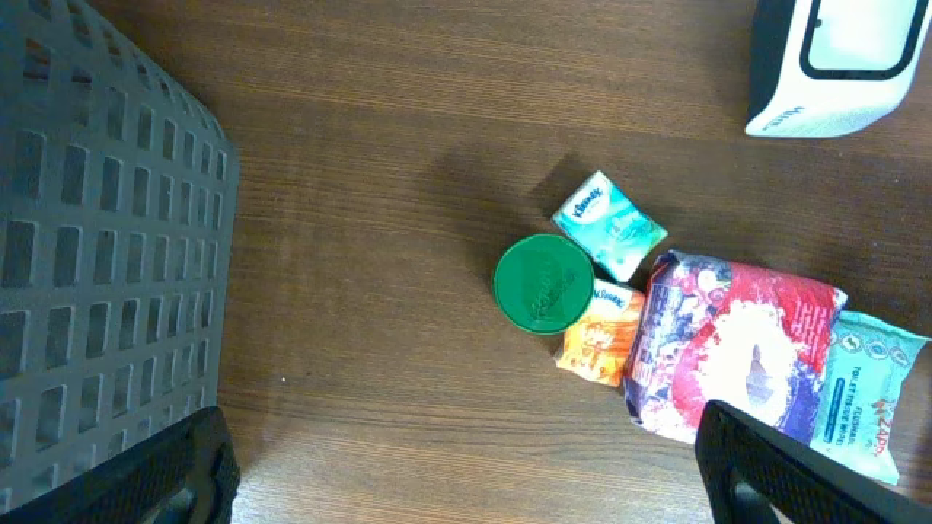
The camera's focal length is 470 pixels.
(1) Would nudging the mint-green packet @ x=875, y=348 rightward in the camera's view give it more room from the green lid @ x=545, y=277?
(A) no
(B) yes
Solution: (B) yes
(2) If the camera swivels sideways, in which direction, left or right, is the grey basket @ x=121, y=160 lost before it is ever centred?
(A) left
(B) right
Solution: (B) right
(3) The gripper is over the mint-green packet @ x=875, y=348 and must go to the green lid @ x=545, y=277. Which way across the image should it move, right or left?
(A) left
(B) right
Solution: (A) left
